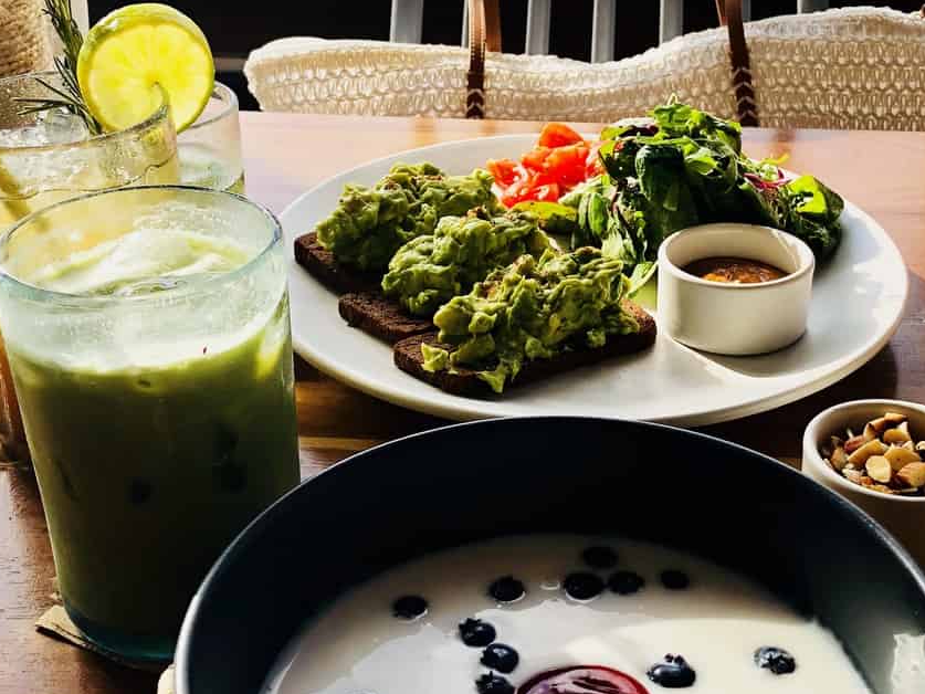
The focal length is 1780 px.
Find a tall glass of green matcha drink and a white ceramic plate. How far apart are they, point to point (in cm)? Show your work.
Tall glass of green matcha drink: at (147, 393), depth ≈ 47.3 cm
White ceramic plate: at (627, 384), depth ≈ 63.9 cm
Difference in the image plane ≈ 13.6 cm
Depth difference = 63.9 - 47.3 = 16.6 cm
Total distance = sqrt(difference in the image plane^2 + depth difference^2) = sqrt(13.6^2 + 16.6^2) = 21.5 cm
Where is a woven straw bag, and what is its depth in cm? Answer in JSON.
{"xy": [686, 69], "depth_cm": 101.0}
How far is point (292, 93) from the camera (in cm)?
101.0
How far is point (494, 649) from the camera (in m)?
0.452
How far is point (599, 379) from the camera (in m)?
0.642
